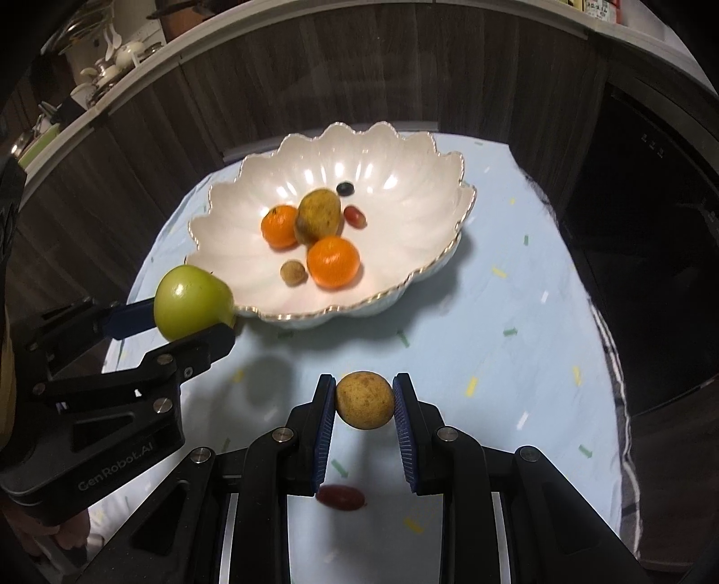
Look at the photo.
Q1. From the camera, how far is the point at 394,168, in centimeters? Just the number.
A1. 29.7

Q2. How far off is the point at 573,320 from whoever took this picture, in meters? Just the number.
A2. 0.196

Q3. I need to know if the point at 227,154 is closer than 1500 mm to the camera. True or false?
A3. true

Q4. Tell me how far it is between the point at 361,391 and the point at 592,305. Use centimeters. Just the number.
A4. 24.9

